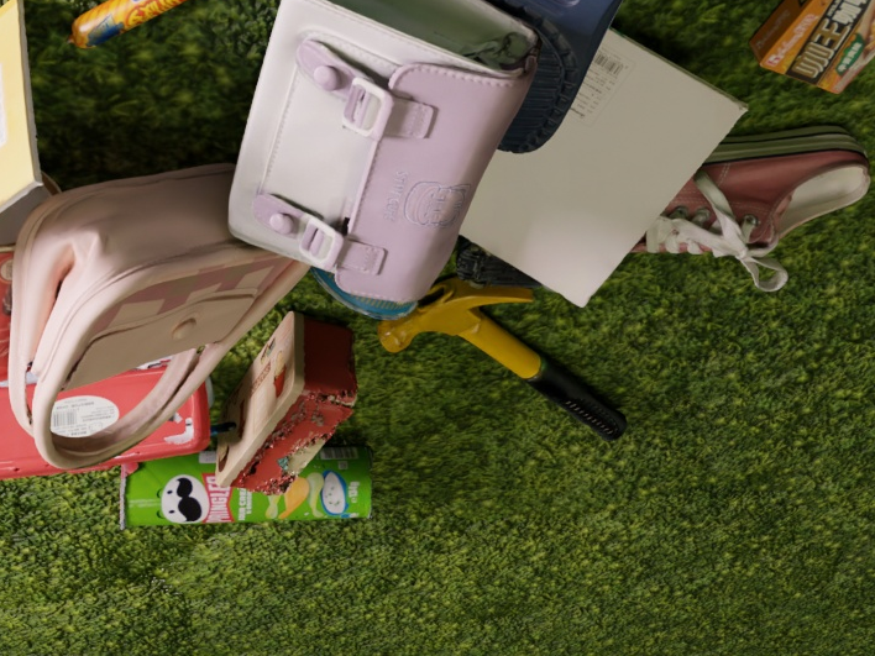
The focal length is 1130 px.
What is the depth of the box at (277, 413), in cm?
97.4
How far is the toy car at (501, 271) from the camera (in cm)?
90.7
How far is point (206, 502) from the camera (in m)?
1.038
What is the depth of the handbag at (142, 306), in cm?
78.3
